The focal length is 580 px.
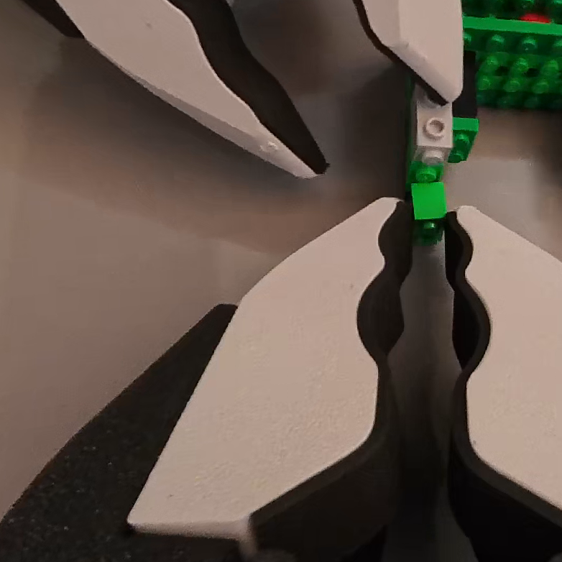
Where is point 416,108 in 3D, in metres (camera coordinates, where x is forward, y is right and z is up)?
(0.125, 0.032, 0.039)

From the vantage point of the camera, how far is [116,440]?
81 mm

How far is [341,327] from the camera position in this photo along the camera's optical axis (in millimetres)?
91

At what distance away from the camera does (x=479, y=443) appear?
6.9cm

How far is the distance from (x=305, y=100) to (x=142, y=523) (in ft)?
0.415

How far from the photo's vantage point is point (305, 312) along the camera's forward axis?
0.096 m

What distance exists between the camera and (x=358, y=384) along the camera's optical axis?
3.17 inches

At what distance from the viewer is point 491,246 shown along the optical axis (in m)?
0.103

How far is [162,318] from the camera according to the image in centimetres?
15.5

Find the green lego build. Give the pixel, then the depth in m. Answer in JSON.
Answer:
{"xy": [551, 57], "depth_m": 0.132}

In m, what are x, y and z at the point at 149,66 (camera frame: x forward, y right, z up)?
(0.132, -0.025, 0.046)

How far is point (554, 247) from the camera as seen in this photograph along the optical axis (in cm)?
14.4

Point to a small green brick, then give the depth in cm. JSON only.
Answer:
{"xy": [426, 200], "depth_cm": 13.2}
